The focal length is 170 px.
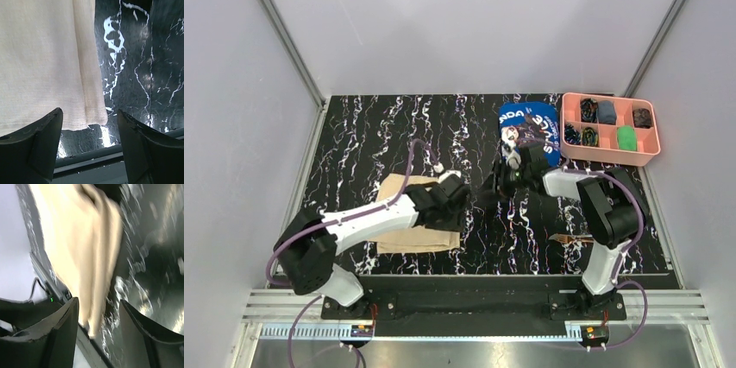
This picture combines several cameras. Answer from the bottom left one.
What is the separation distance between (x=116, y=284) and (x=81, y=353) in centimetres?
38.9

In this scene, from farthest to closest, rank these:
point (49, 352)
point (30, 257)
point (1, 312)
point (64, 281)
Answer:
point (30, 257), point (64, 281), point (1, 312), point (49, 352)

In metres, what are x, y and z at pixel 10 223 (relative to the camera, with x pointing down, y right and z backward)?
(-0.198, -0.309, -0.657)

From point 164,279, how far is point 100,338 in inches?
9.19

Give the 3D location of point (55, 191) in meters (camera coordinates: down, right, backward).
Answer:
(-0.130, -0.056, -0.265)

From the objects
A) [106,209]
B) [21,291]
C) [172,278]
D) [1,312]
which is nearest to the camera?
[172,278]

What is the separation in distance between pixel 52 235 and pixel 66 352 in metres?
0.314

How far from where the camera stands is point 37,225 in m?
0.469

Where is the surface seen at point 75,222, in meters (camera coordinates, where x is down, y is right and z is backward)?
(-0.079, -0.025, -0.254)

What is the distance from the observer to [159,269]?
14.6 centimetres

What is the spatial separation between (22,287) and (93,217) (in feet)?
2.438

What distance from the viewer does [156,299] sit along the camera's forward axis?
162mm

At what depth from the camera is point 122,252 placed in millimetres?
185

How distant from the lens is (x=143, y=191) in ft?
0.443

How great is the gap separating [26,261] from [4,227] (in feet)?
0.573

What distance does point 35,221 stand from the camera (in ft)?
1.570

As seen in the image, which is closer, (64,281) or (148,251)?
(148,251)

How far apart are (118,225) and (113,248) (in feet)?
0.093

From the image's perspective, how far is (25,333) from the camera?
0.075 m

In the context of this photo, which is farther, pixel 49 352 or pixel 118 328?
pixel 118 328

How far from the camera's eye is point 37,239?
52.9 cm

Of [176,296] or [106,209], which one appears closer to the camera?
[176,296]

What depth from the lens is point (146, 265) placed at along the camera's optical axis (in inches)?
6.23
